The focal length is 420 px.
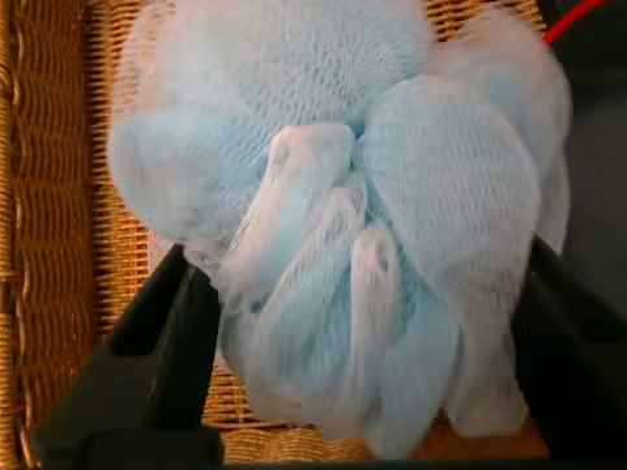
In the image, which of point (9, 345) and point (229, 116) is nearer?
point (229, 116)

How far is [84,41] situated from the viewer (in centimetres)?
27.7

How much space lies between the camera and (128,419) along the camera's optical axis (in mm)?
63

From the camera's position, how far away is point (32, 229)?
0.726ft

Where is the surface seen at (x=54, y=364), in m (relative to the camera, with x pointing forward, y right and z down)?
(0.222, -0.137, 0.069)

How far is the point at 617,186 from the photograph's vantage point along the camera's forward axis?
8.42 inches

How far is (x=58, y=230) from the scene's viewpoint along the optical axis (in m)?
0.237

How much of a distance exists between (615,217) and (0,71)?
1.067ft

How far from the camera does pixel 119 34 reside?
0.275m

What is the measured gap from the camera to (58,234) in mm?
237

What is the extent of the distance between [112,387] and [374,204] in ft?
0.184

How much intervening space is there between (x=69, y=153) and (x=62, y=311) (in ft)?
0.310

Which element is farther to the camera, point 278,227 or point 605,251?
point 605,251

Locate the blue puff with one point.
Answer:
(349,208)

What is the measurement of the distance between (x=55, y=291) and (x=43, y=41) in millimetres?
147

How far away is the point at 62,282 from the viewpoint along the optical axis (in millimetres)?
236

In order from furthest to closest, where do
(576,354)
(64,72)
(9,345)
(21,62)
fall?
(64,72)
(21,62)
(9,345)
(576,354)

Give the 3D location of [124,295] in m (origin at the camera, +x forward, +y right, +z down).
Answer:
(0.255, -0.114, 0.037)
